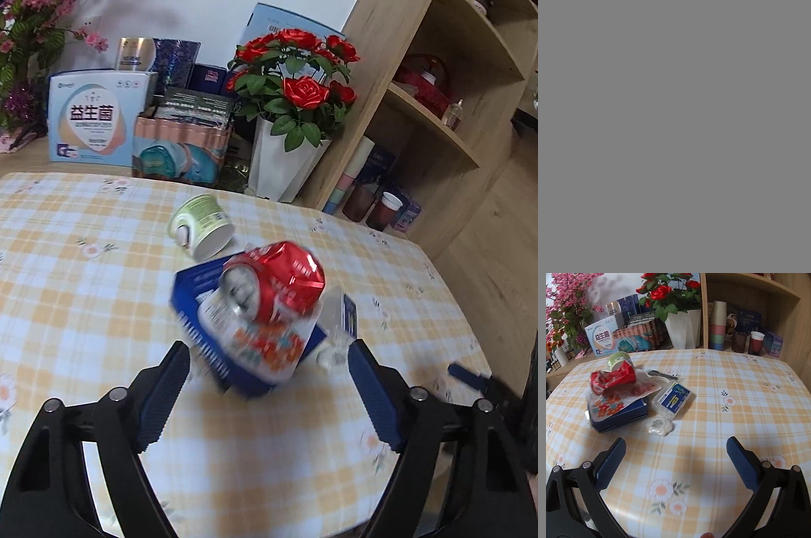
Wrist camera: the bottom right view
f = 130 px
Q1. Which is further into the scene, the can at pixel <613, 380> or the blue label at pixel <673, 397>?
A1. The blue label

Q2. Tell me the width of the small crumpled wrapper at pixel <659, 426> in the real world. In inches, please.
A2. 1.4 in

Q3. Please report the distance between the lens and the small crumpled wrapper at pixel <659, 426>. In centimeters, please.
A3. 22.7 cm

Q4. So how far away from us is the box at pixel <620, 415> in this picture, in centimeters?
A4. 21.6 cm

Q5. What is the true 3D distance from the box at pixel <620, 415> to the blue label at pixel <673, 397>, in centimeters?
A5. 11.1 cm

